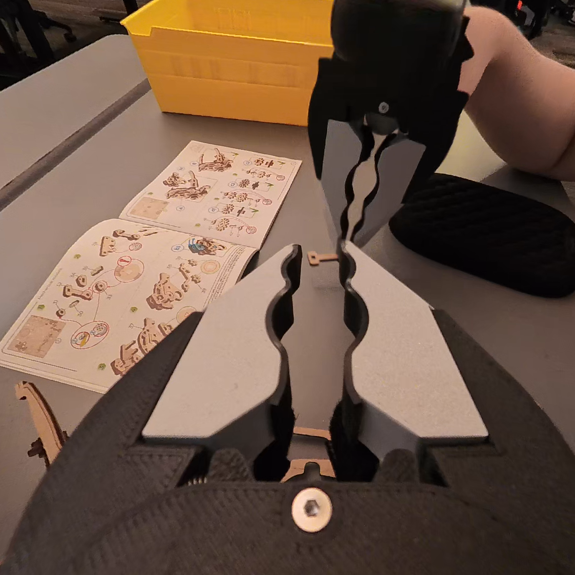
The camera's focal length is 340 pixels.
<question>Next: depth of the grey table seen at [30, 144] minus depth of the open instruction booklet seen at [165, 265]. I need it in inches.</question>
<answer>5.4in.</answer>
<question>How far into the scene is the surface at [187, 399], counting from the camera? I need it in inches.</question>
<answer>3.0in.</answer>
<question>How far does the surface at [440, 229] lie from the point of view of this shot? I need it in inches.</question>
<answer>11.9in.</answer>
